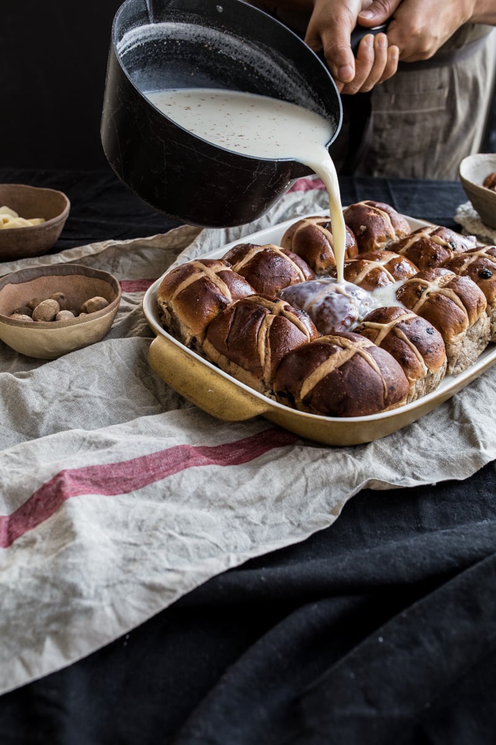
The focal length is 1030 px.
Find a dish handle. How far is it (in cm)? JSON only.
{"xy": [203, 383], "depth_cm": 63.0}
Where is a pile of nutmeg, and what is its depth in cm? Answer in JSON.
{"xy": [56, 308], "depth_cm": 70.1}
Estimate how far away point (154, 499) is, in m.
0.571
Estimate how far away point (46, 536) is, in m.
0.545
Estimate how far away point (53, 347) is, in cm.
68.4
